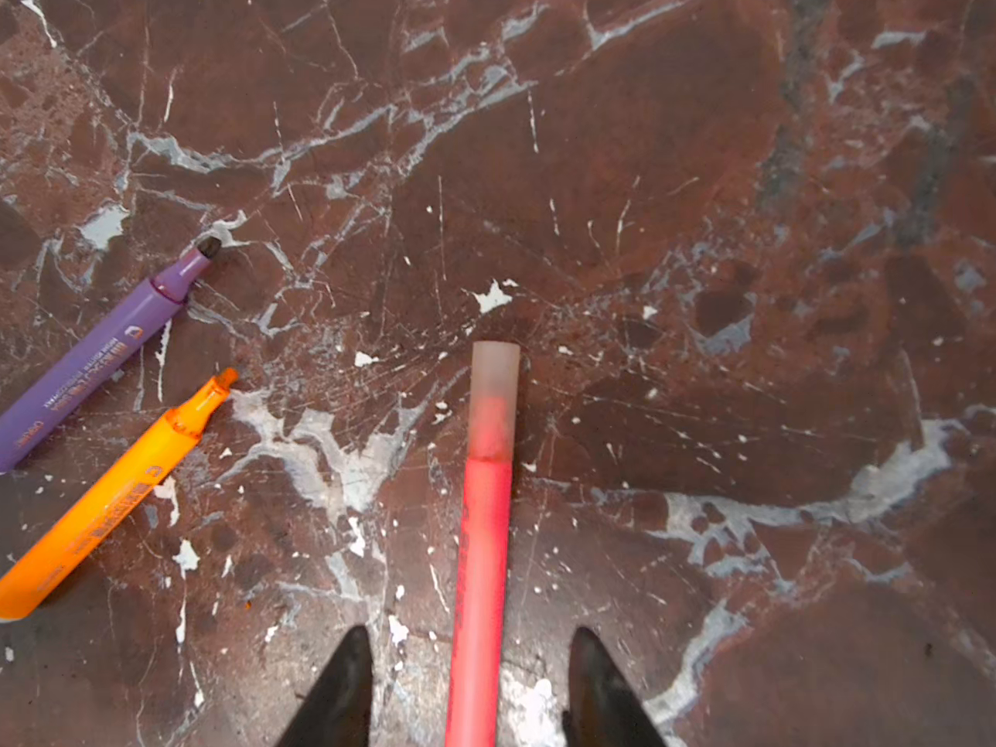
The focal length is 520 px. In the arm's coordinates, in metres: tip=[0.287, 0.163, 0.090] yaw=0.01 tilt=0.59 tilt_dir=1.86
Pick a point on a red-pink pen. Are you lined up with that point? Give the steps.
Red-pink pen: at (481, 591)
Going straight down, the gripper lands at: (499, 550)
Offset right in the picture ≈ -0.006 m
Offset up in the picture ≈ -0.012 m
Picture right, in the arm's axes = (cos(yaw), sin(yaw)) = (cos(0.01), sin(0.01)) = (1.000, 0.010)
Picture up, in the arm's axes = (-sin(yaw), cos(yaw)) = (-0.010, 1.000)
Move = offset right * picture right + offset up * picture up = -0.006 * (1.000, 0.010) + (-0.012) * (-0.010, 1.000) = (-0.006, -0.012) m
New position = tip + move = (0.287, 0.163) + (-0.006, -0.012) = (0.281, 0.151) m
Distance to move = sqrt((-0.006)^2 + (-0.012)^2) = 0.013 m
Lined up (within 0.02 m)? 0.013 < 0.02, so yes
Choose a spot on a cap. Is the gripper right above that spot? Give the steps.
Cap: at (495, 386)
Going straight down, the gripper lands at: (499, 550)
Offset right in the picture ≈ -0.001 m
Offset up in the picture ≈ 0.047 m
Picture right, in the arm's axes = (cos(yaw), sin(yaw)) = (cos(0.01), sin(0.01)) = (1.000, 0.010)
Picture up, in the arm's axes = (-sin(yaw), cos(yaw)) = (-0.010, 1.000)
Move = offset right * picture right + offset up * picture up = -0.001 * (1.000, 0.010) + 0.047 * (-0.010, 1.000) = (-0.001, 0.047) m
New position = tip + move = (0.287, 0.163) + (-0.001, 0.047) = (0.286, 0.210) m
Distance to move = sqrt((-0.001)^2 + 0.047^2) = 0.047 m
Lined up (within 0.02 m)? 0.047 >= 0.02, so no
